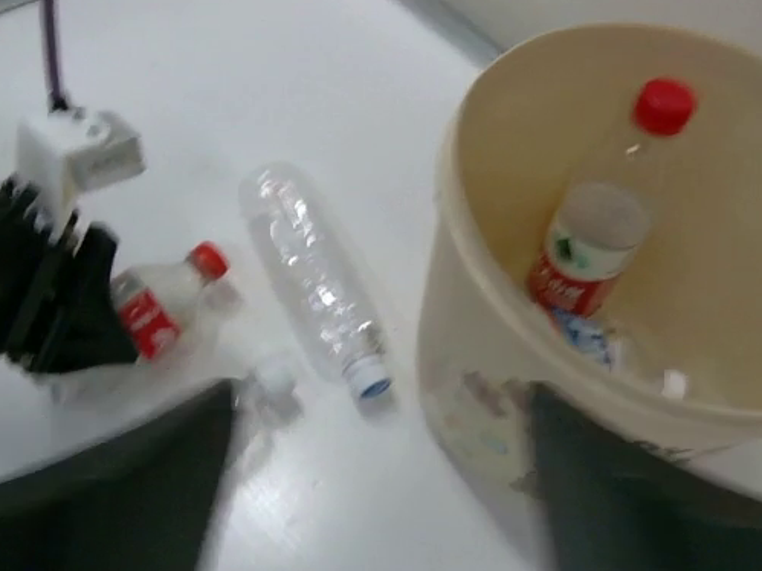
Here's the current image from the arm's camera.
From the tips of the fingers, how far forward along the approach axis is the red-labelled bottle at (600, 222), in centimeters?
22.0 cm
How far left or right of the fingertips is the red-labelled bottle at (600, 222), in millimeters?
right by 134 mm
